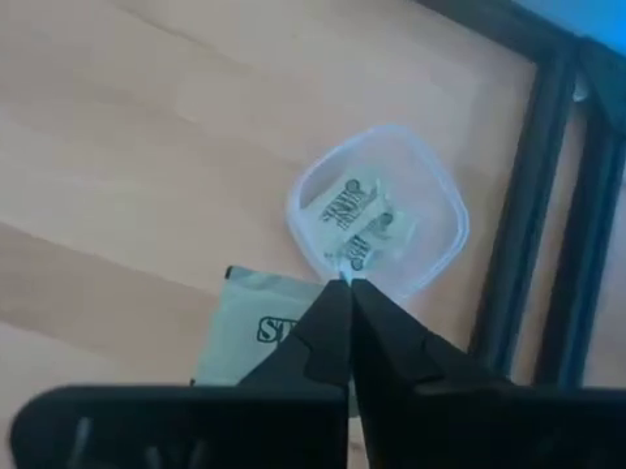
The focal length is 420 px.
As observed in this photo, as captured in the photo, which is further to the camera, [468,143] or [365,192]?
[468,143]

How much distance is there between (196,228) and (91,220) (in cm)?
5.7

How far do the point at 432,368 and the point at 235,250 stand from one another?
0.20 m

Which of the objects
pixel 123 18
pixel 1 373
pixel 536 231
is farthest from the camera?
pixel 536 231

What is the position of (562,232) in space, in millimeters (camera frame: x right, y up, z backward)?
(186, 1, -316)

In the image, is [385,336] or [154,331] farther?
[154,331]

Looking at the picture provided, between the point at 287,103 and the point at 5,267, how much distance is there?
18.6 cm

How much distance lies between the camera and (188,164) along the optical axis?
24.9cm

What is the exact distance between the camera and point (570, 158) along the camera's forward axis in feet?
1.06

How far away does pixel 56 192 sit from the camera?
230 mm

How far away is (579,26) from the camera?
0.33 metres

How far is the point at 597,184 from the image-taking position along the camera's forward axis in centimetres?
31.0

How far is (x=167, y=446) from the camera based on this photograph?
3.3cm

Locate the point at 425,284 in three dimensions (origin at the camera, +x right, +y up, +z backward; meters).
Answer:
(0.073, -0.033, -0.275)

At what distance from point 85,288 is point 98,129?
0.09m

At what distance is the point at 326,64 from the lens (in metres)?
0.28

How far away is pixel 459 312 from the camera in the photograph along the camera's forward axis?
0.28m

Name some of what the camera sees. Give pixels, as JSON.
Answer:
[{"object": "pale green Stevia sachet", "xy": [251, 332]}]
